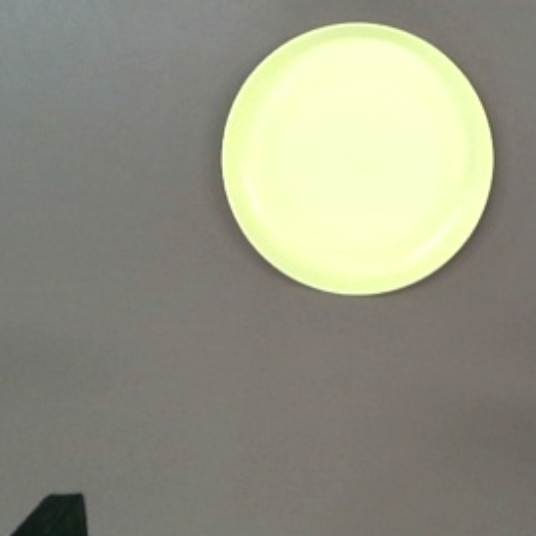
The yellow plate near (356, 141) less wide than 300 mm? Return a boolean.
True

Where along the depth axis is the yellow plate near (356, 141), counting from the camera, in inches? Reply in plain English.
The yellow plate near (356, 141) is at a depth of 21 in.

